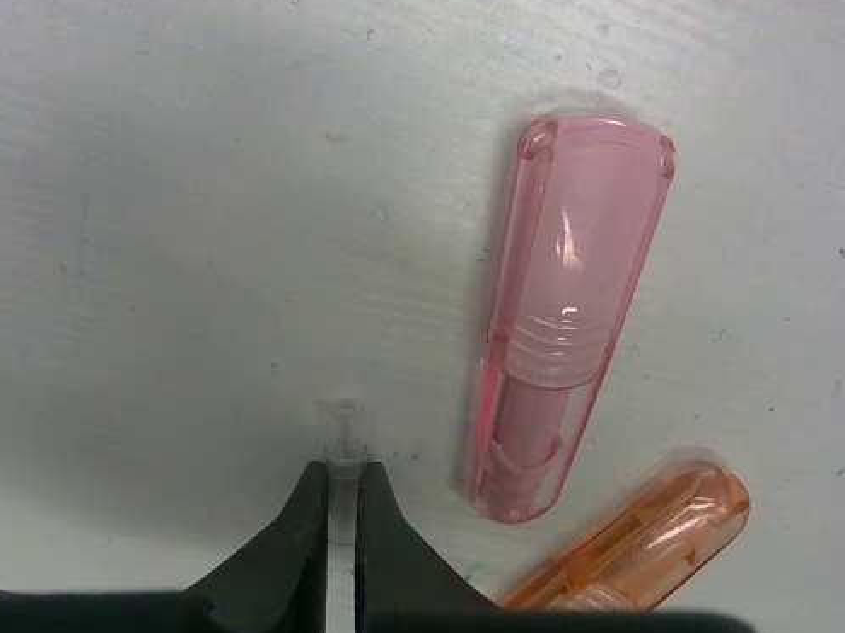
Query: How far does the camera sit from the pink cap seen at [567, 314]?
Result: About 5.2 in.
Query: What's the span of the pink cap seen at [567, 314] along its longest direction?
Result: About 3.3 in.
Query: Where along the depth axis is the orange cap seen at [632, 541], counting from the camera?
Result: About 6.1 in.
